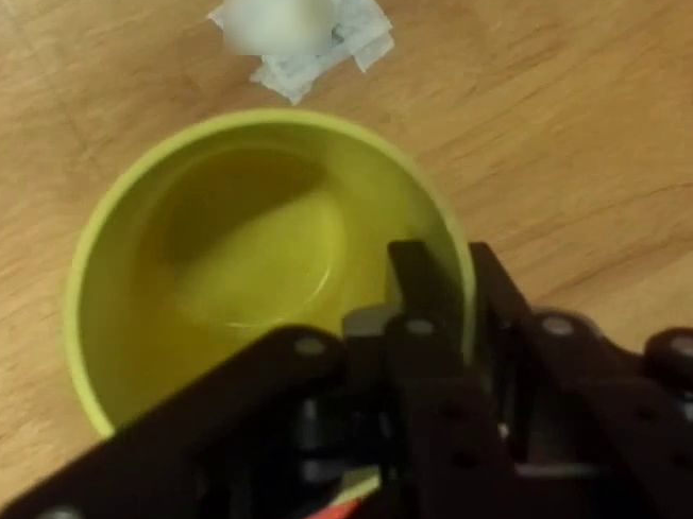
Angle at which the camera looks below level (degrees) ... 75 degrees
